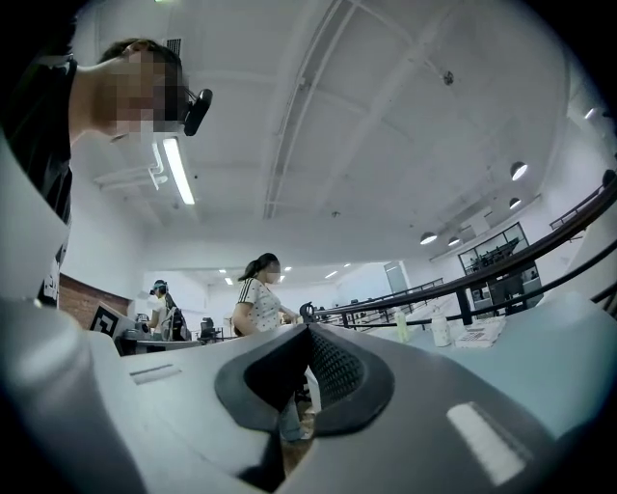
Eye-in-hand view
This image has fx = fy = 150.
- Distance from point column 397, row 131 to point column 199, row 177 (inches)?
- That's roughly 151.0 inches.
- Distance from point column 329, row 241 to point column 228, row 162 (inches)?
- That's roughly 121.3 inches.
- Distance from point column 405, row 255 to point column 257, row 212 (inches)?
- That's roughly 211.2 inches.
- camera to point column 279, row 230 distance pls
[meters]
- It's roughly 3.698 meters from the lens.
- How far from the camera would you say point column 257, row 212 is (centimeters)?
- Approximately 341.9 centimeters.
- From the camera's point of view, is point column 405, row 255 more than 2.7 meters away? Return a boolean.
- true
